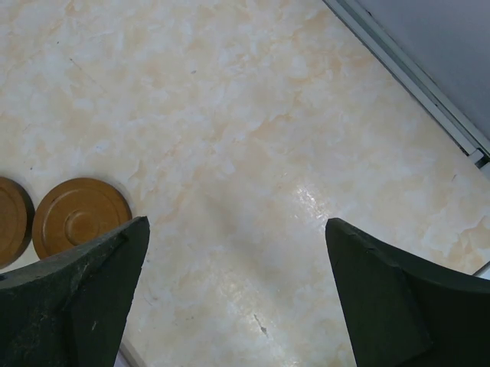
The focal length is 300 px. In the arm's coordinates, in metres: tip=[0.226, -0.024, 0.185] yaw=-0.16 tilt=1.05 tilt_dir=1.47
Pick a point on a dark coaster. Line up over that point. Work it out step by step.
Dark coaster: pixel (80, 216)
Spot straight below the gripper: (256, 233)
Error right in the image ~ -0.190 m
Error up in the image ~ 0.018 m
Image right, in the arm's axes = (cos(yaw), sin(yaw)) = (cos(-0.16), sin(-0.16)) = (0.987, -0.159)
Image up, in the arm's axes = (-sin(yaw), cos(yaw)) = (0.159, 0.987)
Move = error right * image right + error up * image up = -0.190 * (0.987, -0.159) + 0.018 * (0.159, 0.987) = (-0.185, 0.048) m
Target = tip + move = (0.226, -0.024) + (-0.185, 0.048) = (0.041, 0.024) m
Length of the move = sqrt((-0.185)**2 + 0.048**2) = 0.191 m
Lined up to begin with (within 0.02 m)? 0.191 >= 0.02, so no
